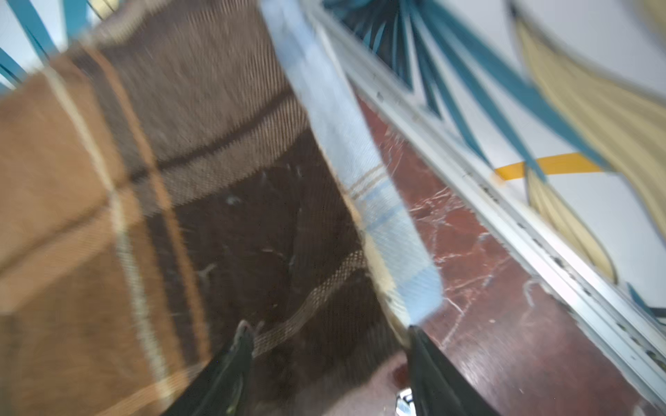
Input: How far laterally do the gripper fingers have to travel to be aligned with the brown plaid blanket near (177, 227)? (in inches)
Output: 3.5 to the left
Input: Would the jaws have to travel up or down in the wrist-cam image to be aimed directly at the brown plaid blanket?
Output: up
Input: The brown plaid blanket: how far in front of the fingers, along the direction the hand points? (in inches) Digits only.
Output: 2.2
